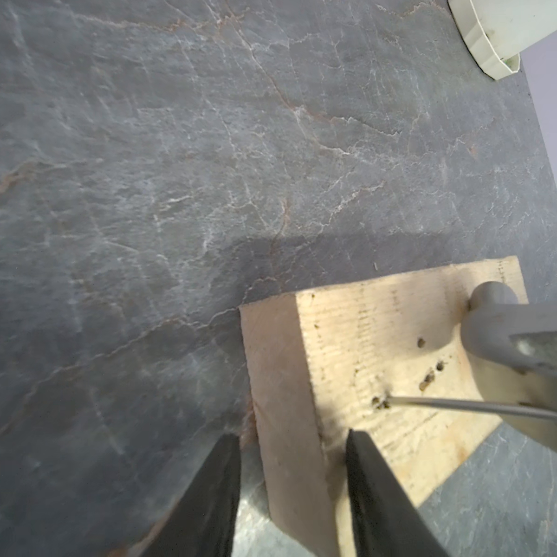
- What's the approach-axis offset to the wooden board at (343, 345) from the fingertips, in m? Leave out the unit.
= 0.02
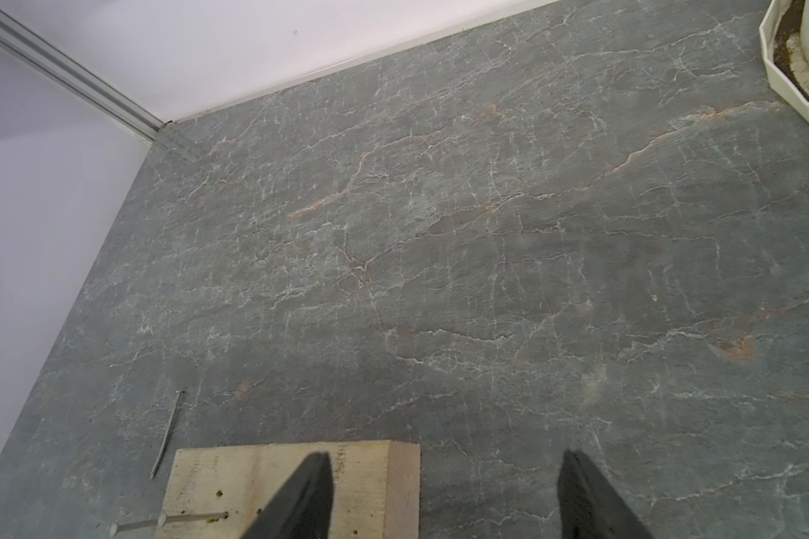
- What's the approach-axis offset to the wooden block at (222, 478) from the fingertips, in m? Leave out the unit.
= 0.13
